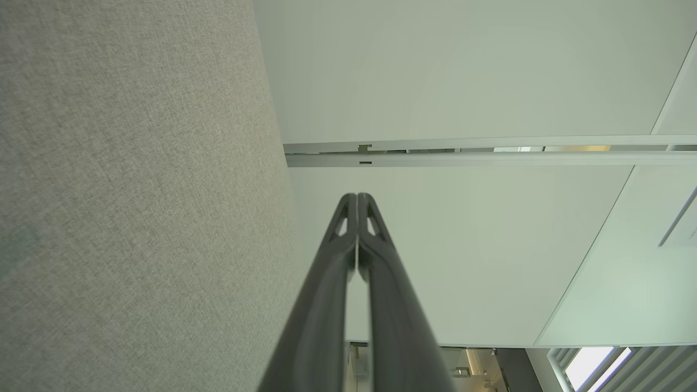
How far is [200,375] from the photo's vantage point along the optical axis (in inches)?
8.48

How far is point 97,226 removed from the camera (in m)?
0.139

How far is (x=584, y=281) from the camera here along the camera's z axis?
871mm

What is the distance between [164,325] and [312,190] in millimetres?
633

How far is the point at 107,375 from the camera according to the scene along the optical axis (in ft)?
0.463

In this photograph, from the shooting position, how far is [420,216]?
0.801m

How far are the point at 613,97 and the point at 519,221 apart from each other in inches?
15.25

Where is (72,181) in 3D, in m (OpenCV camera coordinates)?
(-0.141, -0.002, 0.127)

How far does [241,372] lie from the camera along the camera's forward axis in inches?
10.83

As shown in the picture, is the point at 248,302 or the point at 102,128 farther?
the point at 248,302

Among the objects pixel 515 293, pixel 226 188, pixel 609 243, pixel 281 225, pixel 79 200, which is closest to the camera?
pixel 79 200

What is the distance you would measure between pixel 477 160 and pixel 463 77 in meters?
0.221

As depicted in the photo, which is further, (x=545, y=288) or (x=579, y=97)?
(x=545, y=288)

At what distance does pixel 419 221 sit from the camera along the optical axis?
809mm

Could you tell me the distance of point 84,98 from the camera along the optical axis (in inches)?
5.19

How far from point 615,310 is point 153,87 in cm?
145.0

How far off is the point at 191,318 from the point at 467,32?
69.4 centimetres

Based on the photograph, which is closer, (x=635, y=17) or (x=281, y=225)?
(x=281, y=225)

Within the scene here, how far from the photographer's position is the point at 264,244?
0.344m

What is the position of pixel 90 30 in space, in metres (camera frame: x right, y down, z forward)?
(-0.141, -0.084, 0.134)

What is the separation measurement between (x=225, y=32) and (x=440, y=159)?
59.3 centimetres

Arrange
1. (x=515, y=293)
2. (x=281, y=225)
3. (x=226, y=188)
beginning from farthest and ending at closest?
1. (x=515, y=293)
2. (x=281, y=225)
3. (x=226, y=188)

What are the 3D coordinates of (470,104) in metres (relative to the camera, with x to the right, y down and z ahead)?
(0.295, -0.199, 0.646)
